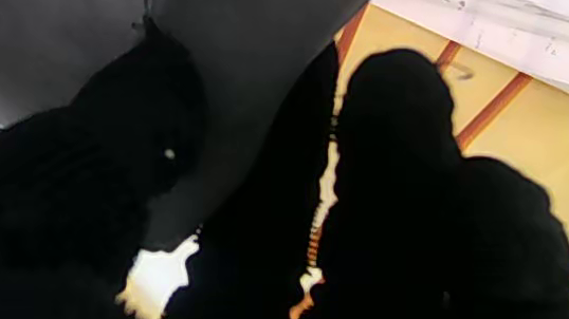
far object the point at (495, 118) vs the point at (277, 48) - the point at (495, 118)
spatial distance the point at (495, 118) to the point at (367, 116) - 18 inches
the point at (514, 98) depth value - 22 inches
depth of the point at (367, 116) - 5 inches
Euclidean distance the point at (514, 98) to the point at (212, 29) - 19 inches
lens-to-point at (218, 187) distance - 5 inches
the point at (270, 128) distance from lens - 5 inches
the point at (212, 29) distance from viewpoint - 5 inches
